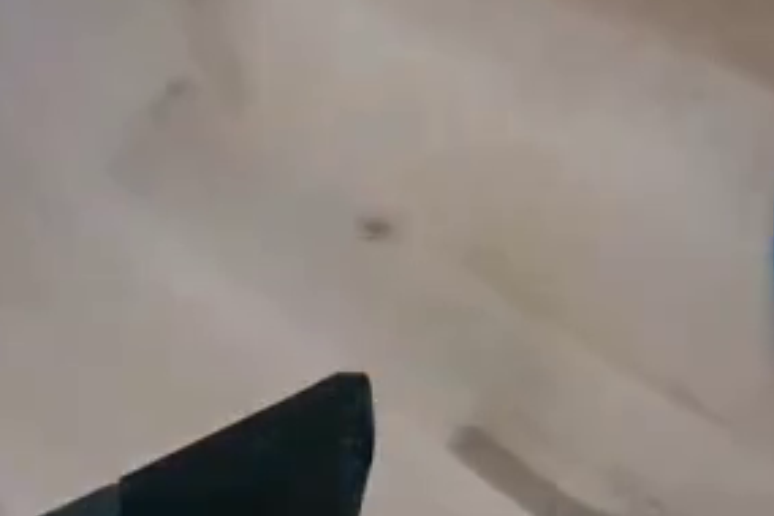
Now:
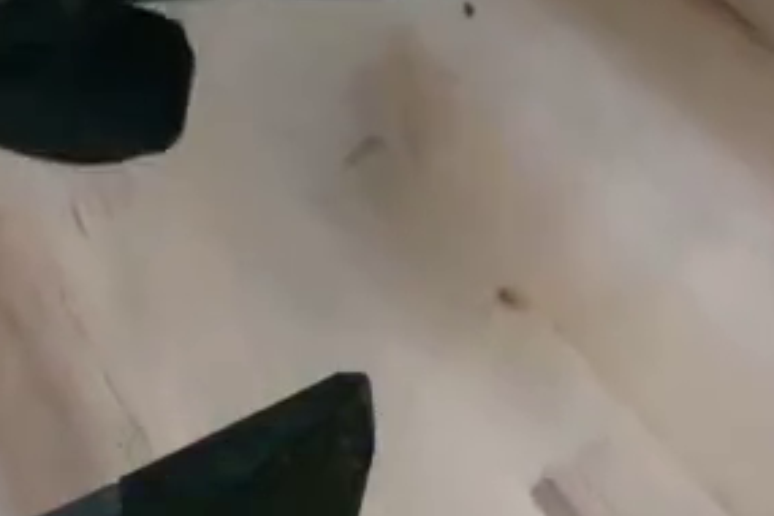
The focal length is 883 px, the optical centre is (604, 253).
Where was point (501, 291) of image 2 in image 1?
[365, 223]
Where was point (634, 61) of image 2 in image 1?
out of view
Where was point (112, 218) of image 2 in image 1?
out of view
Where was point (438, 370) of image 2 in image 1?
[307, 332]
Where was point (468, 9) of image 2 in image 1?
out of view
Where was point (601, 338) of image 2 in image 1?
[495, 245]
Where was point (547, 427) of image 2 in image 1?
[453, 365]
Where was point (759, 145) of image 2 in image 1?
out of view
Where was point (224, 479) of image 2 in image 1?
on the gripper
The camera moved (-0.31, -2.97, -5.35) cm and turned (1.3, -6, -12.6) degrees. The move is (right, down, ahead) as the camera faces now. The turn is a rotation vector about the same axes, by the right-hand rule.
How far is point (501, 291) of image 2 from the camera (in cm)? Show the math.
In image 1: (365, 223)
Lens distortion: small
Without the rotation = (365, 223) rotated by (-1.3, 6, 12.6) degrees = (471, 203)
Disparity in y = 203 - 291 = -88 px
Pixels from centre = 203 - 253 = -50 px
Depth = (focal length * move down - pixels from centre * move ahead) / disparity = (883 * (-2.97) - (-50) * (-5.35)) / (-88) = (-2622.51 - 267.5) / (-88) = -2890.01 / (-88) = 32.8 cm
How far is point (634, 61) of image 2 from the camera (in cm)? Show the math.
In image 1: out of view, so can't triangulate
Estimated depth: about 34.6 cm
